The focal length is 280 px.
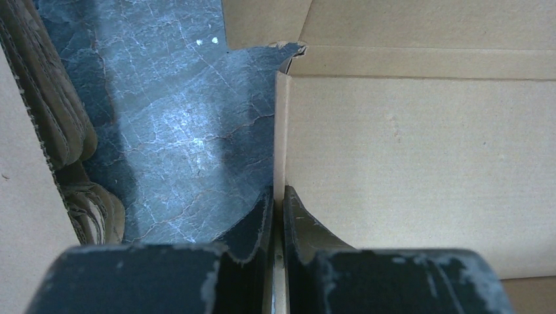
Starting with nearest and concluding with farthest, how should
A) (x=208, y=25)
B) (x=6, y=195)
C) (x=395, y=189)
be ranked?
(x=6, y=195) < (x=208, y=25) < (x=395, y=189)

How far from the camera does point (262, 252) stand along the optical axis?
0.230ft

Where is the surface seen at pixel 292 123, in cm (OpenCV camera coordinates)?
(0.5, -1.7, 14.3)

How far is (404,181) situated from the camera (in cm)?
15.8

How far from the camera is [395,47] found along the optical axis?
13.7 cm

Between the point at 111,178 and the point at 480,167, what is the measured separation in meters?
0.20

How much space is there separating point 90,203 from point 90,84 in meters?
0.06

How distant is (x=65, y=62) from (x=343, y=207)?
0.499 ft

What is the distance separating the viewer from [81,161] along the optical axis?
0.13 meters

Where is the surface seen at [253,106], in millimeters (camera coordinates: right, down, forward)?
(-14, -26, 141)

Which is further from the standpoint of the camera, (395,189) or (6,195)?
(395,189)

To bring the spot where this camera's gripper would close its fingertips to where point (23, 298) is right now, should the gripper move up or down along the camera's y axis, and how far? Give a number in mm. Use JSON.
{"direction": "down", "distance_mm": 42}

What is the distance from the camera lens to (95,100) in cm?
13.1

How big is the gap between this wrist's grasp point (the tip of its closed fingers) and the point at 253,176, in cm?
1.6

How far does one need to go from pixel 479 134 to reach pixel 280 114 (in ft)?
0.37

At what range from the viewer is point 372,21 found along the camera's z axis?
0.13 m

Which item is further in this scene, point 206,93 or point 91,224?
point 206,93

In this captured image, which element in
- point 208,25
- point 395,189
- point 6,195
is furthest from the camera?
point 395,189

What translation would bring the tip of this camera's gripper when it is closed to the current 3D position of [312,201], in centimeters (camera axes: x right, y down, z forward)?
(1.8, 0.5, 0.5)

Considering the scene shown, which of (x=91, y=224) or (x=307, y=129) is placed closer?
(x=91, y=224)

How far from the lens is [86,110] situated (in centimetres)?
13.1

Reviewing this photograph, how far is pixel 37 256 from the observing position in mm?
111

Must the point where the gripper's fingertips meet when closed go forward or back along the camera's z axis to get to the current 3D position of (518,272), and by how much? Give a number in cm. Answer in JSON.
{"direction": "forward", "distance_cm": 3.5}

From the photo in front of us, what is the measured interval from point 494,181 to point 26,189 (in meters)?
0.23

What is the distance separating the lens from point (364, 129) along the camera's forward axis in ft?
0.48

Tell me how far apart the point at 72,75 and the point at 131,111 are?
29 mm

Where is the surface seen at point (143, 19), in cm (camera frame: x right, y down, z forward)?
(-6.2, -6.2, 12.5)
